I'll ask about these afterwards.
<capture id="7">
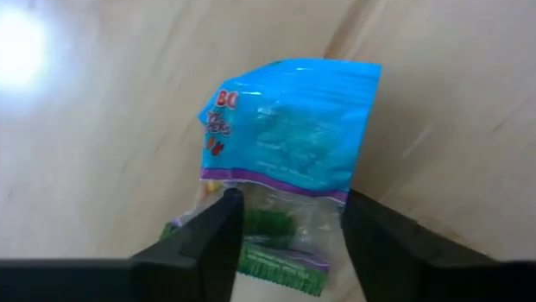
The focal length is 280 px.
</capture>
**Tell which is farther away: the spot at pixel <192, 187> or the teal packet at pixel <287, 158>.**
spot at pixel <192, 187>

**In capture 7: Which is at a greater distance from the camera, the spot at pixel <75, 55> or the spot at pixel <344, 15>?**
spot at pixel <75, 55>

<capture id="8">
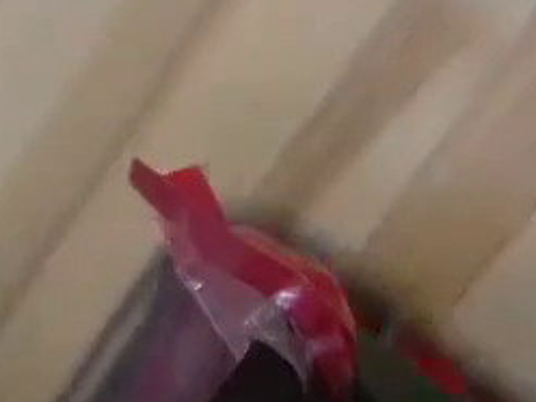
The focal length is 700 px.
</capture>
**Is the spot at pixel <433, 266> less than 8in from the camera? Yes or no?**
No.

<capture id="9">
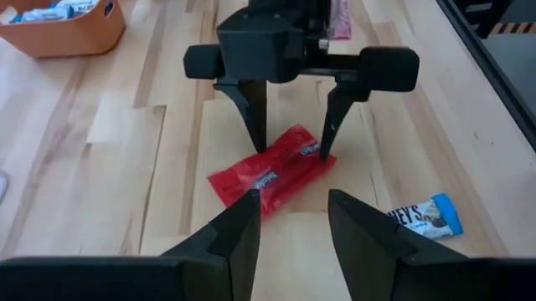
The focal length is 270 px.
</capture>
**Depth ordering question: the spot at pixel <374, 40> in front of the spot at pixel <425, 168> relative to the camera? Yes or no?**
No.

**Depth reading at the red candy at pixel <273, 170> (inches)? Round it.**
10

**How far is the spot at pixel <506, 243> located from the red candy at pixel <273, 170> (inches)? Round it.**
8

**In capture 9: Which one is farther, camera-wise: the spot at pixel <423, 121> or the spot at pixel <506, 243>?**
spot at pixel <423, 121>

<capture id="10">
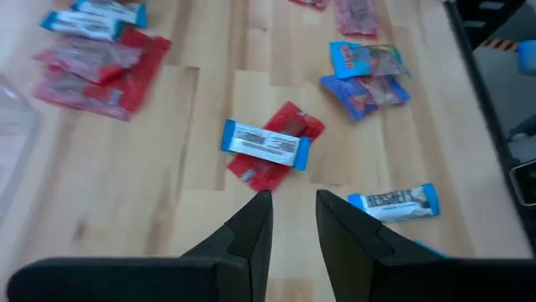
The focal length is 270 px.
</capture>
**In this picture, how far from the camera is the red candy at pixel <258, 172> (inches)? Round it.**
11

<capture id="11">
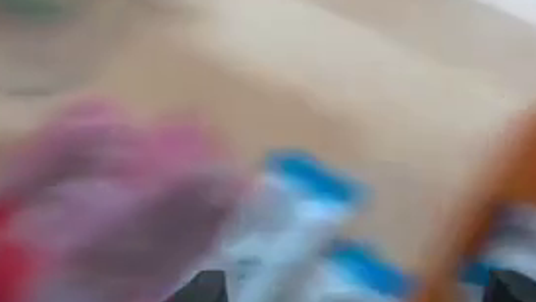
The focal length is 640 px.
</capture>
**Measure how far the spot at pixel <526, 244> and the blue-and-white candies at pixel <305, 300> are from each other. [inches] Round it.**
3

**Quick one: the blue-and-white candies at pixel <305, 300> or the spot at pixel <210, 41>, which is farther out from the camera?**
spot at pixel <210, 41>

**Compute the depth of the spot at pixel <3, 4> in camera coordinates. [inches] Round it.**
12

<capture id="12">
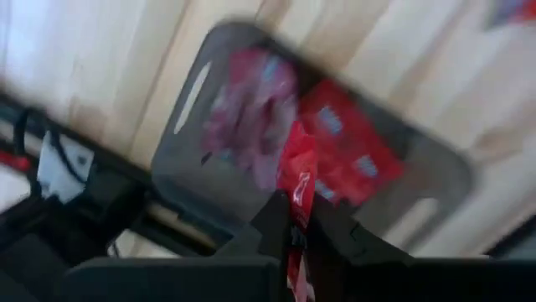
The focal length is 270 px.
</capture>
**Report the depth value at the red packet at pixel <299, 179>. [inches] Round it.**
3

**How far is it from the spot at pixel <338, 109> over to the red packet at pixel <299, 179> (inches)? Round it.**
6

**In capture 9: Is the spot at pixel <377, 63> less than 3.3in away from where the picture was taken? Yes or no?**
No.

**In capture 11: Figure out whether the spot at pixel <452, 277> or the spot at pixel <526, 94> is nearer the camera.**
spot at pixel <452, 277>

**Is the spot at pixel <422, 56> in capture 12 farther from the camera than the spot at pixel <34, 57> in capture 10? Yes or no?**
No.

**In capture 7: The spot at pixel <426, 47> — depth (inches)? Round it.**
3

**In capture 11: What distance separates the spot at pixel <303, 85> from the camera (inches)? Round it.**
11

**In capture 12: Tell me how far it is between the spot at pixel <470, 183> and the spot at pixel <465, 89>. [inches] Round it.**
4

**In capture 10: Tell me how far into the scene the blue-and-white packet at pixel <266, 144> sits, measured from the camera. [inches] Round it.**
11

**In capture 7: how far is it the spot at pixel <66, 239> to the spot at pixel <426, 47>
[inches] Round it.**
7

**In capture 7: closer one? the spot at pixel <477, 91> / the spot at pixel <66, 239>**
spot at pixel <477, 91>

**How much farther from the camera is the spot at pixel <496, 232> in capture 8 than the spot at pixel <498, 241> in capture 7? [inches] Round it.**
7

